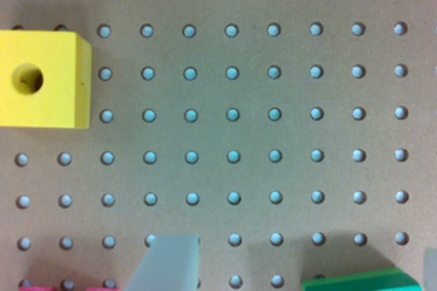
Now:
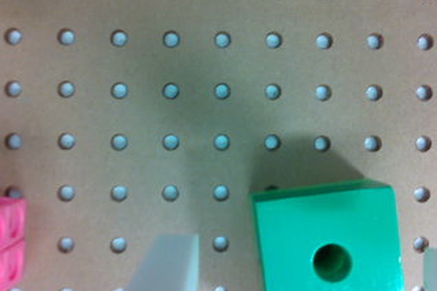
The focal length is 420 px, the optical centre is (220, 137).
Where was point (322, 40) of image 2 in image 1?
[357, 153]
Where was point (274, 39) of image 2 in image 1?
[317, 153]
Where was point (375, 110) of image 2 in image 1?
[403, 211]
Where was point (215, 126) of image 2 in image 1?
[271, 226]
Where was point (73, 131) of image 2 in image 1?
[157, 232]
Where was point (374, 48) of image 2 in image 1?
[400, 160]
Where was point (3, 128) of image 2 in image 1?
[102, 231]
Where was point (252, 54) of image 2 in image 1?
[300, 167]
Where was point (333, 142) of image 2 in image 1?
[369, 237]
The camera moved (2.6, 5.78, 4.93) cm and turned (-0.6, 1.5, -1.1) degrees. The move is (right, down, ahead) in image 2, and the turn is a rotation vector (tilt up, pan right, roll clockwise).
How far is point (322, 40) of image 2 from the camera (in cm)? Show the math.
Match in image 1: (357, 153)
Lens distortion: small
Corrected for the turn = (357, 153) rotated by (0.6, -1.5, 1.1) degrees = (345, 151)
Shift in y = 151 - 40 = 111 px
Pixels from centre = 151 - 137 = 14 px
Depth = (focal length · move down - pixels from centre · move ahead) / shift = (420 · 5.78 - 14 · 4.93) / 111 = (2427.6 - 69.02) / 111 = 2358.58 / 111 = 21.2 cm
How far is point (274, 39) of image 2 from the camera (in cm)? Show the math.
Match in image 1: (317, 153)
Lens distortion: small
Corrected for the turn = (317, 153) rotated by (0.6, -1.5, 1.1) degrees = (305, 150)
Shift in y = 150 - 39 = 111 px
Pixels from centre = 150 - 137 = 13 px
Depth = (focal length · move down - pixels from centre · move ahead) / shift = (420 · 5.78 - 13 · 4.93) / 111 = (2427.6 - 64.09) / 111 = 2363.51 / 111 = 21.3 cm
